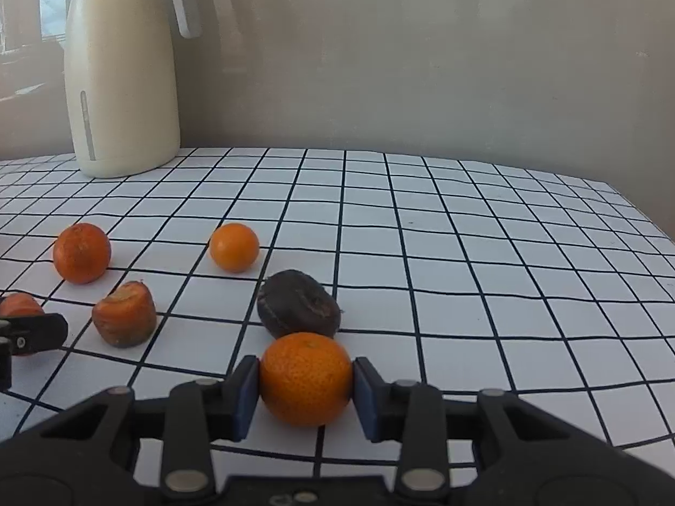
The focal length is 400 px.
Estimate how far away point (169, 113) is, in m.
0.406
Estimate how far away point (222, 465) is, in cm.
14.3
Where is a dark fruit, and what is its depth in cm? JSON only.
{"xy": [294, 302], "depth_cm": 18.5}
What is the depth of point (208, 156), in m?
0.452
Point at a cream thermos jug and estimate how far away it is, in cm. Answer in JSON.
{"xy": [120, 73], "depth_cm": 34.3}
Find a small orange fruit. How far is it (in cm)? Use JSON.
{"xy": [234, 246], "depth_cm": 24.1}
